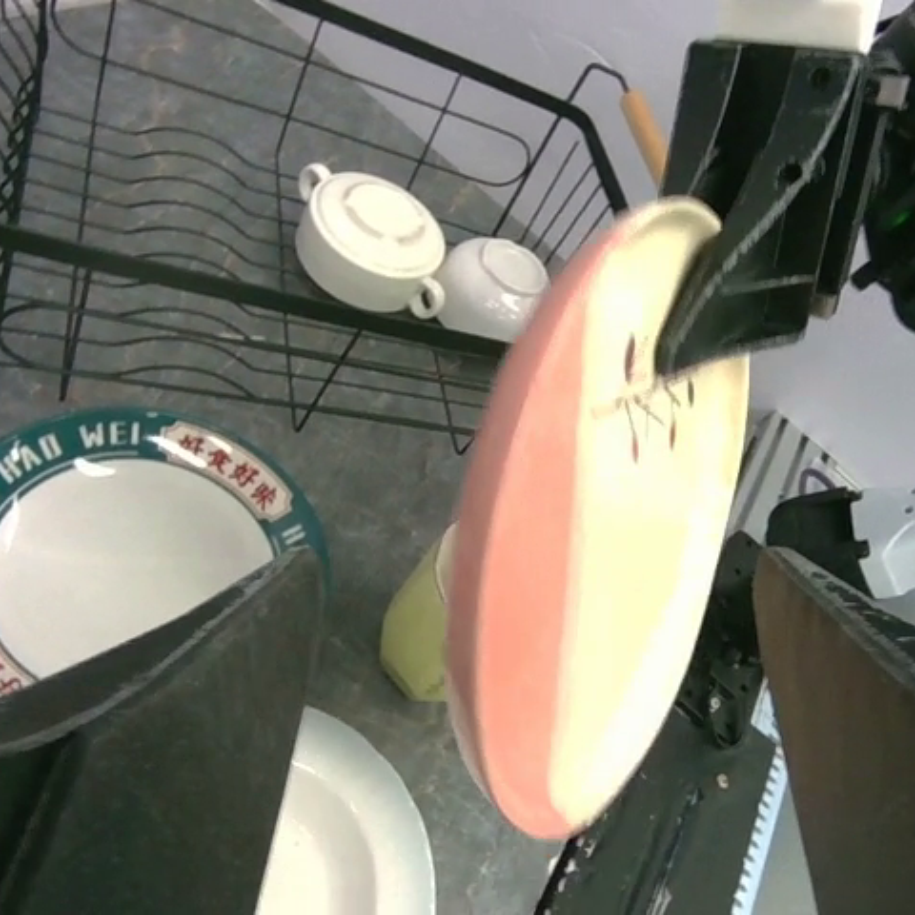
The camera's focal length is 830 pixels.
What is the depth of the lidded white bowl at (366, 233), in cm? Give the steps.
Physical span: about 11.1 cm
Edges: (297, 232), (446, 251)
Apparent span = sqrt((446 - 297)^2 + (251 - 232)^2) = 150 px
Distance = focal length * physical span / apparent span = 830 * 11.1 / 150 = 61.4 cm
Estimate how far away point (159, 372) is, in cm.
53.4
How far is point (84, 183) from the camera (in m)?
0.588
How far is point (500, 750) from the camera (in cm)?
21.4
